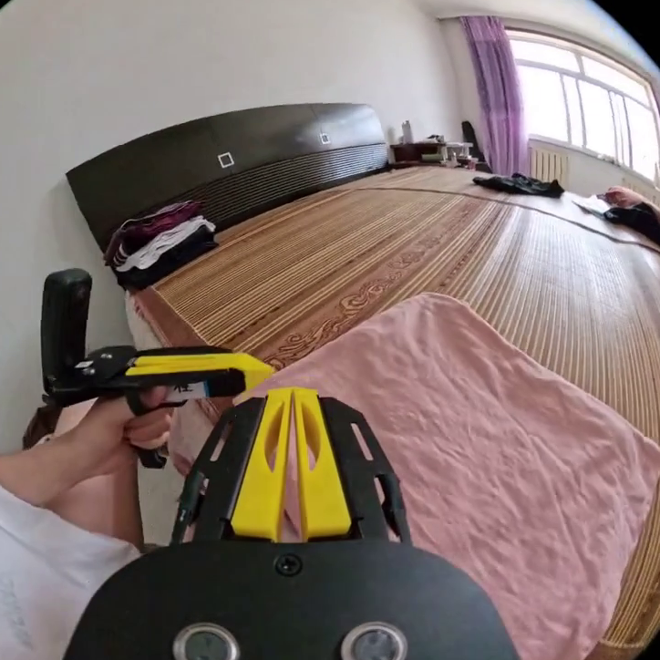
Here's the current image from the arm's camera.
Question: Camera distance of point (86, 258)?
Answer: roughly 103.1 centimeters

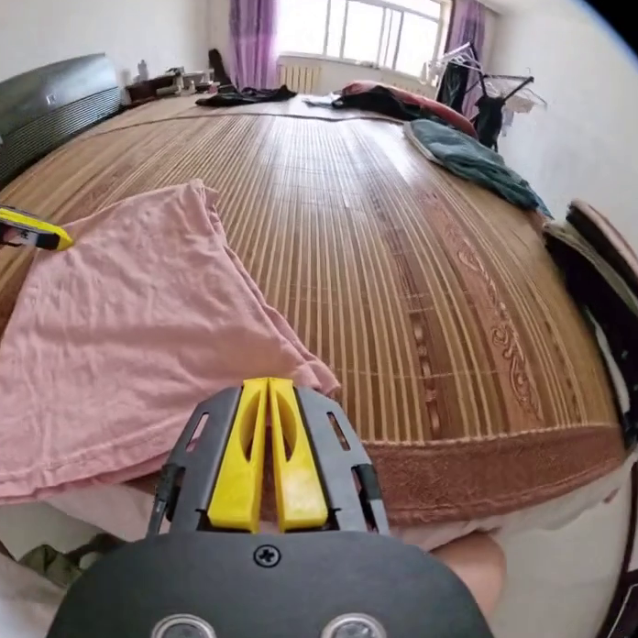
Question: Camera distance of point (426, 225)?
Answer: roughly 49.3 centimeters

